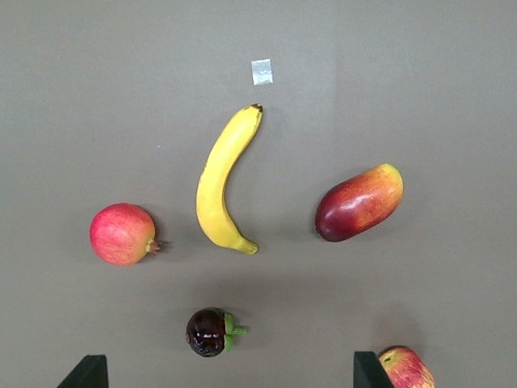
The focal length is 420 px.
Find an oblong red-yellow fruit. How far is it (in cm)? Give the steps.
Pixel: (362, 201)
Edge pixels: (315, 225), (402, 182)
Span in pixels = √((402 - 315)² + (225 - 182)²) = 97 px
True span ≈ 11.6 cm
Depth = focal length · true span / span in pixels = 420 · 11.6 / 97 = 50.2 cm
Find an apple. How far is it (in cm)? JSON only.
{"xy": [410, 377], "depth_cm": 51.5}
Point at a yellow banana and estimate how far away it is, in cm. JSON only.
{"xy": [217, 222], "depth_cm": 52.3}
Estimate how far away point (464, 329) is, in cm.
56.8
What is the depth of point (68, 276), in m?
0.574
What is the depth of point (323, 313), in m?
0.571
